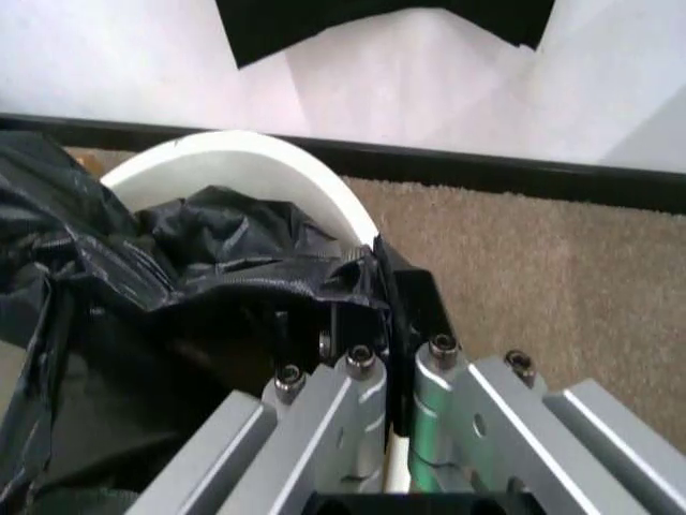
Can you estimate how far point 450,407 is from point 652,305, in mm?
509
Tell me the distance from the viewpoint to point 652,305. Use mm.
436
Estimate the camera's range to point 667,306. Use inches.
17.1
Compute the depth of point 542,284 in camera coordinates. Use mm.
462
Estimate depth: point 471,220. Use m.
0.510
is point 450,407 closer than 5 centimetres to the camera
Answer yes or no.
No.
